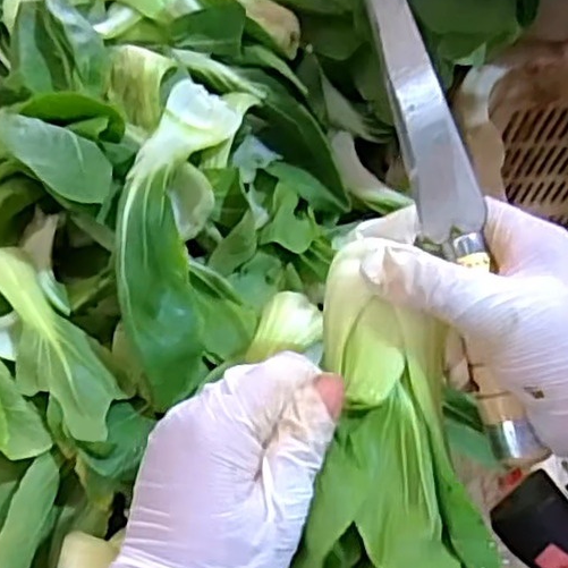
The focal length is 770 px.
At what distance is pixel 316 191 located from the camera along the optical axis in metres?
0.500

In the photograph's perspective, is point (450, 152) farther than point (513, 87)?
No

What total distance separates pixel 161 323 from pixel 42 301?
6.5 centimetres

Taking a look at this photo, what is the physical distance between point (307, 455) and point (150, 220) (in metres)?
0.164

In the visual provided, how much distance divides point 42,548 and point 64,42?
28.5 cm

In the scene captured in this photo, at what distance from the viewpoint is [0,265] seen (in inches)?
15.56

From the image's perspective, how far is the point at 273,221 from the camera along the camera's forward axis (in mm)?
467

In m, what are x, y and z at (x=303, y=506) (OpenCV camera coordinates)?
(0.007, 0.080, 0.273)

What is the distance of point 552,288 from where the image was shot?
0.283 metres

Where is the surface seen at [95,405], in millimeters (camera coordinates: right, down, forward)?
(-92, 59, 368)

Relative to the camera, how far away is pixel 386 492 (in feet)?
0.937

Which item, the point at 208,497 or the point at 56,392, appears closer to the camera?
the point at 208,497

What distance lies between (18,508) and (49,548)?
3.2 cm

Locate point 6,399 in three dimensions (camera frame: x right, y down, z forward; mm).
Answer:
(-137, 57, 369)

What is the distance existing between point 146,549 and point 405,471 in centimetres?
10.0

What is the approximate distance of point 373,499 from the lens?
285mm

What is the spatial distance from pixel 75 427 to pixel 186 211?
141 mm

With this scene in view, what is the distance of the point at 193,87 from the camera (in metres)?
0.448

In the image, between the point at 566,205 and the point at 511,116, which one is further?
the point at 566,205

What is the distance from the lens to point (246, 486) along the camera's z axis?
0.267m

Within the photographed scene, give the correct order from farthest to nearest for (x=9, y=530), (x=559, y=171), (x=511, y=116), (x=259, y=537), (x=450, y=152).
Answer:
1. (x=559, y=171)
2. (x=511, y=116)
3. (x=9, y=530)
4. (x=450, y=152)
5. (x=259, y=537)

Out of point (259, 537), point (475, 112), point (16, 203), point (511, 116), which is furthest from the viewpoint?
point (511, 116)

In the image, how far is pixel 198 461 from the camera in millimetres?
269
